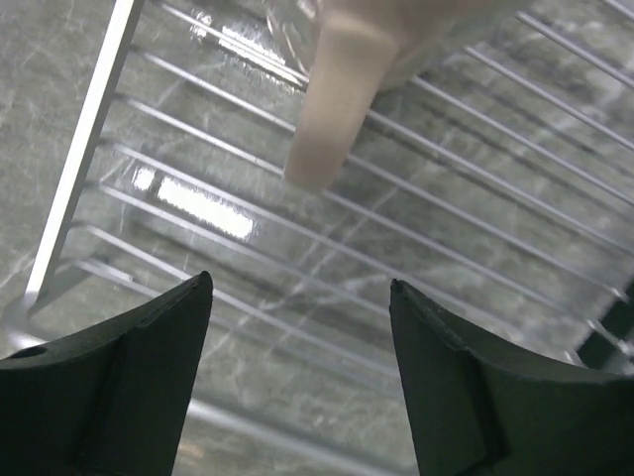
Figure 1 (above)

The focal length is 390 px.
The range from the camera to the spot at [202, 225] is 255 millimetres.
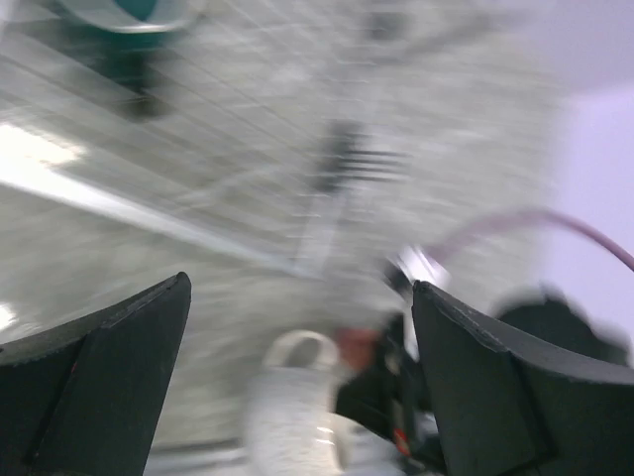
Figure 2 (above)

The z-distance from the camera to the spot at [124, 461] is 101 millimetres.
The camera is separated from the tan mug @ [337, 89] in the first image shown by 101 millimetres.
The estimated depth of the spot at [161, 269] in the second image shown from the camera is 383 millimetres.
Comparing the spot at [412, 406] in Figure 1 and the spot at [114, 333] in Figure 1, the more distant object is the spot at [412, 406] in Figure 1.
